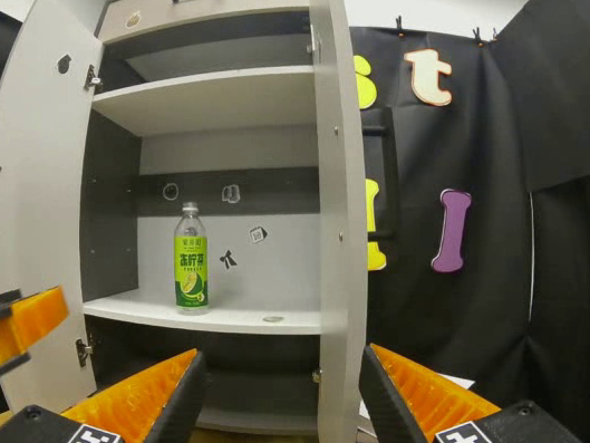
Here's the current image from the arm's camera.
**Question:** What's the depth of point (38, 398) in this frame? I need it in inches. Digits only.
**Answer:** 15.4

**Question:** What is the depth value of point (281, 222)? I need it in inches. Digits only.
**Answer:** 32.2

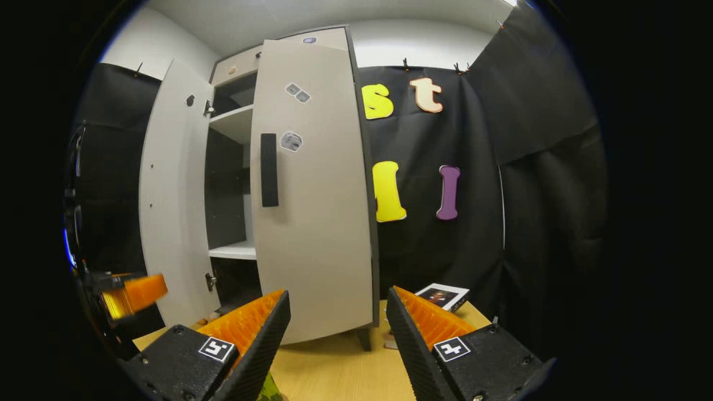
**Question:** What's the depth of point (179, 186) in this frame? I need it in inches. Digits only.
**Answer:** 18.1

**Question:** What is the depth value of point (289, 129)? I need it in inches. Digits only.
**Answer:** 15.1

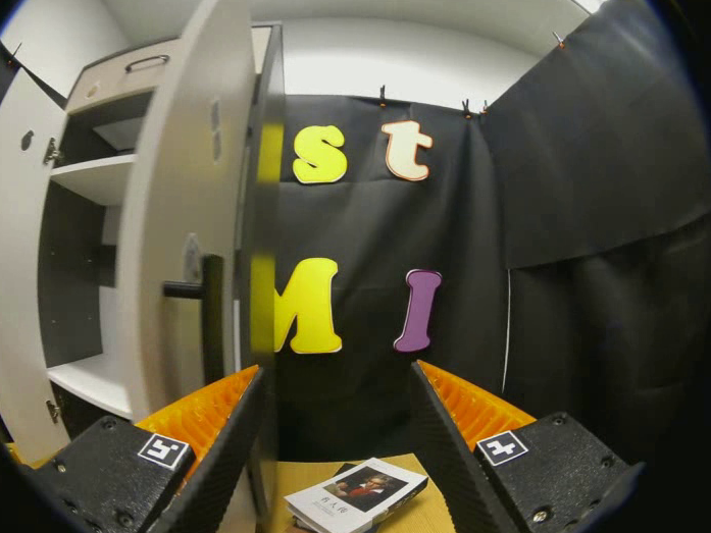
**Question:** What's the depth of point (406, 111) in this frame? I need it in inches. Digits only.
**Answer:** 39.3

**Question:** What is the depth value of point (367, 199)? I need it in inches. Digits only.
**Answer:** 36.5

